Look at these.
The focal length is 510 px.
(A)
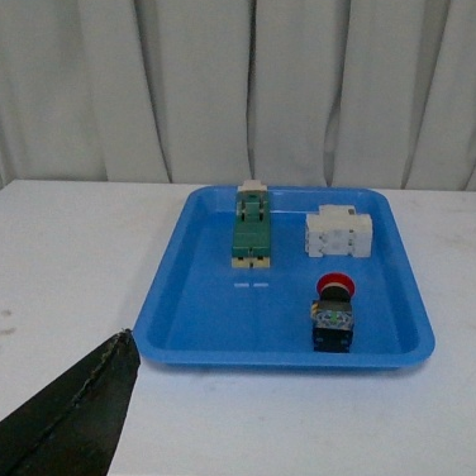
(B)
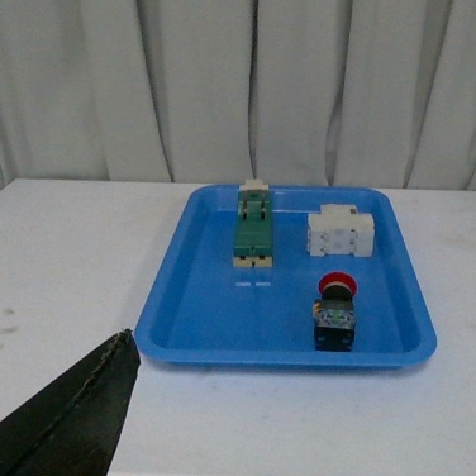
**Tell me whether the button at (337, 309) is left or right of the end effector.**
Right

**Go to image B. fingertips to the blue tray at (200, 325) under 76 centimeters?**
Yes

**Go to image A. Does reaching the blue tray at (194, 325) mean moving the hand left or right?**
Left

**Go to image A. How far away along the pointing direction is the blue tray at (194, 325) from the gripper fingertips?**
Roughly 30 centimeters

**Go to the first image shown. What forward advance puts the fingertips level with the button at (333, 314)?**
Roughly 28 centimeters

